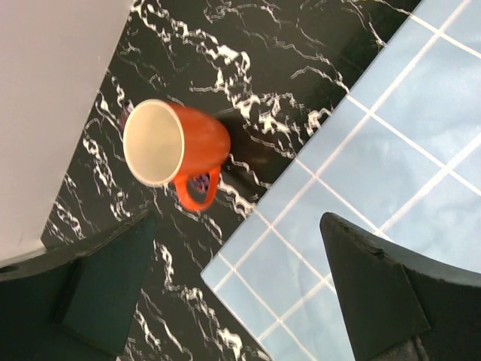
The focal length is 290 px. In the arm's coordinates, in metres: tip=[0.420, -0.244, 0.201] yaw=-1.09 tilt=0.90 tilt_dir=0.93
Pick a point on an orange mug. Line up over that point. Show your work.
Orange mug: pixel (192, 139)
Where the gripper would land: (322, 190)
Error right in the picture ≈ -0.104 m
Error up in the picture ≈ 0.050 m
Picture right, in the arm's axes = (cos(yaw), sin(yaw)) = (cos(-1.09), sin(-1.09)) = (0.462, -0.887)
Picture up, in the arm's axes = (-sin(yaw), cos(yaw)) = (0.887, 0.462)
Move = error right × picture right + error up × picture up = -0.104 × (0.462, -0.887) + 0.050 × (0.887, 0.462) = (-0.004, 0.115) m
New position = tip + move = (0.420, -0.244) + (-0.004, 0.115) = (0.416, -0.129) m
Length of the move = √((-0.004)² + 0.115²) = 0.115 m
Lined up to begin with (within 0.02 m)? 0.115 ≥ 0.02, so no
